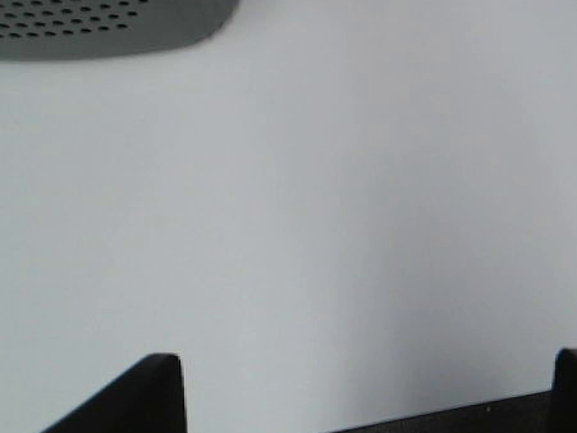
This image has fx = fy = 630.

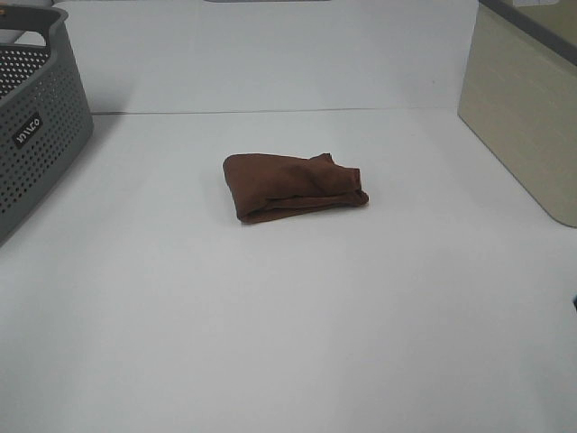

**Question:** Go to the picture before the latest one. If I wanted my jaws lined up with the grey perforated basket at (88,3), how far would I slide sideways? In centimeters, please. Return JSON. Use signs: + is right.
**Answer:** {"right_cm": -13.6}

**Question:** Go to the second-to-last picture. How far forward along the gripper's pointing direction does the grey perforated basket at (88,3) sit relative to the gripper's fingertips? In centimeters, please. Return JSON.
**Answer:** {"value_cm": 24.1}

